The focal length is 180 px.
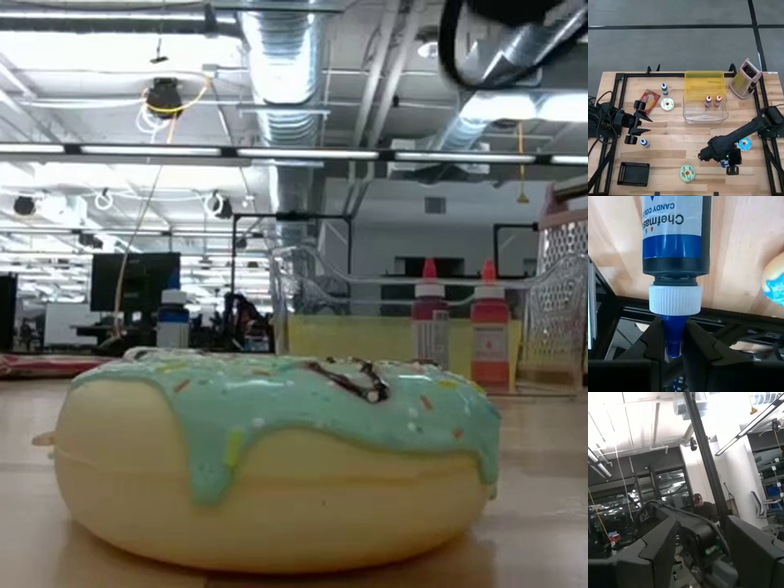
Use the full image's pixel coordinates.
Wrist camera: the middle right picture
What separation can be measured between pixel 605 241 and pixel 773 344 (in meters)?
0.297

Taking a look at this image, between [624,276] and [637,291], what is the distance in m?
0.041

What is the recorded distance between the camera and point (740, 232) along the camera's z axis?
6.74 inches

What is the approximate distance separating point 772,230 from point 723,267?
0.062 m

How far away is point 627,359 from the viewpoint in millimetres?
55

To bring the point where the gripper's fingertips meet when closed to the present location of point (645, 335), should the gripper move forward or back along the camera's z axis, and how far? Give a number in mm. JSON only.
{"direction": "back", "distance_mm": 32}

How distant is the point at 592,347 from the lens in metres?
0.276

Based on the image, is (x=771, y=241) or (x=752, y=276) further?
(x=752, y=276)

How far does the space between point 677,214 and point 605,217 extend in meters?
0.133

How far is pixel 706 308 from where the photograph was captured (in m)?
0.306

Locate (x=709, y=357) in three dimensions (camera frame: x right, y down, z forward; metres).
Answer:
(0.008, 0.022, 0.064)

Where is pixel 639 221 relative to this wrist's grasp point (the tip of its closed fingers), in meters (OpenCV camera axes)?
(-0.040, -0.093, 0.065)

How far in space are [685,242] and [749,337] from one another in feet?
0.875

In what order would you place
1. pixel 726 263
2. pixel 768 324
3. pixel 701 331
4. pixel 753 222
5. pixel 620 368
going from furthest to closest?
pixel 768 324 > pixel 726 263 > pixel 753 222 > pixel 701 331 > pixel 620 368

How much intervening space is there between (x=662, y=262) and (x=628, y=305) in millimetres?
260

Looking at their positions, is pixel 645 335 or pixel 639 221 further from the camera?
pixel 639 221

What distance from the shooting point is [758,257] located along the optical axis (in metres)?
0.195

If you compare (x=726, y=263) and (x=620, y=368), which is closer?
(x=620, y=368)

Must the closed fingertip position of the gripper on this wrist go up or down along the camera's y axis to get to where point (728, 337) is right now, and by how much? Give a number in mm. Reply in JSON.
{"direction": "down", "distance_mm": 48}

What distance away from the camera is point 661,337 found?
0.253ft

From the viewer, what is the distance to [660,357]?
0.063 metres

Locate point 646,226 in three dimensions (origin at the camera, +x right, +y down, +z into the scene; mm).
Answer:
(-19, -33, 85)

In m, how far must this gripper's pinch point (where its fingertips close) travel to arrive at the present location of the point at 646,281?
0.171

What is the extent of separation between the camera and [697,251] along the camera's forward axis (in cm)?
8.4

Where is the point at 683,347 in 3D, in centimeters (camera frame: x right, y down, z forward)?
(-0.2, 2.9, 9.6)

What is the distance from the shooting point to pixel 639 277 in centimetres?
26.0

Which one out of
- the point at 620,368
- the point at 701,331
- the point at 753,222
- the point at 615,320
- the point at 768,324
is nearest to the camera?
the point at 620,368
